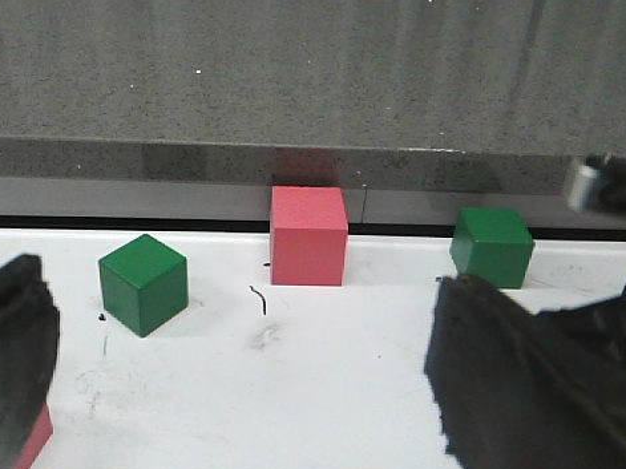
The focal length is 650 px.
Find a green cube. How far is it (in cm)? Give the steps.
Location: (144, 273)
Opposite edges: (105, 309), (184, 256)
Apparent size = √((184 − 105)² + (309 − 256)²) = 95 px
Real size ≈ 7.4 cm
Depth = focal length × real size ÷ apparent size = 650 × 7.4 ÷ 95 = 50.6 cm
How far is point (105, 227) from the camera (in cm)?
60.2
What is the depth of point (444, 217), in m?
0.596
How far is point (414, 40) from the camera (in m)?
0.776
